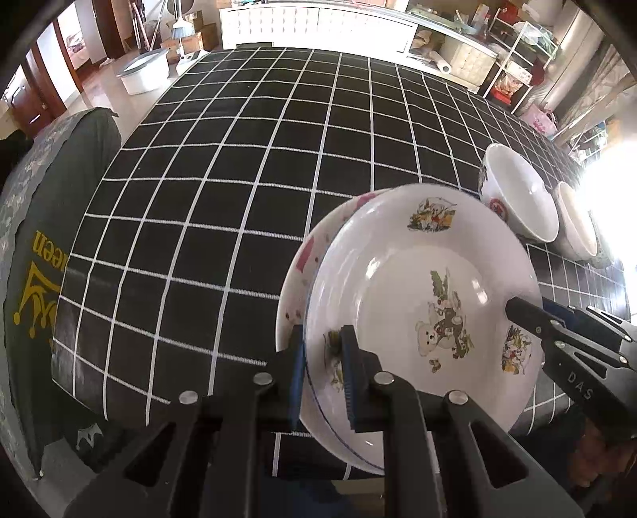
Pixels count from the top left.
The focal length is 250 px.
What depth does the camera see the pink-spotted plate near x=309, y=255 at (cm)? About 13.1 cm
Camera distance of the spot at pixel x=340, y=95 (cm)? About 25.9 cm
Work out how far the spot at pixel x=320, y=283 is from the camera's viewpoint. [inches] About 4.5 in
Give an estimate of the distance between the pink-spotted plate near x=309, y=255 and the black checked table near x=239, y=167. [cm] About 13.1 cm
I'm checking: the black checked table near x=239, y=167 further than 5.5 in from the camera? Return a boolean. True
